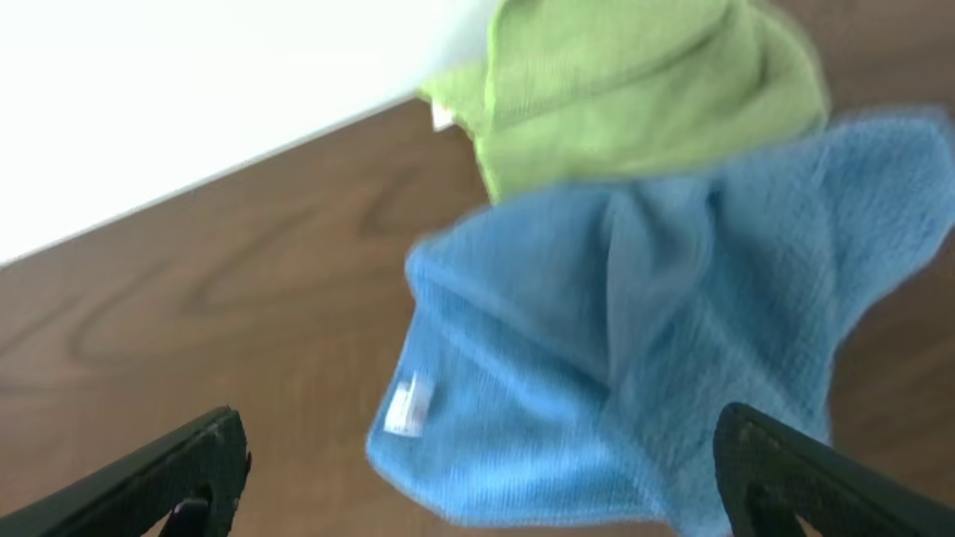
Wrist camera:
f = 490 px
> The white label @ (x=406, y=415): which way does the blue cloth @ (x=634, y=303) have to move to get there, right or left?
left
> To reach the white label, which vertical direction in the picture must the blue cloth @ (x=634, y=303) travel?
down
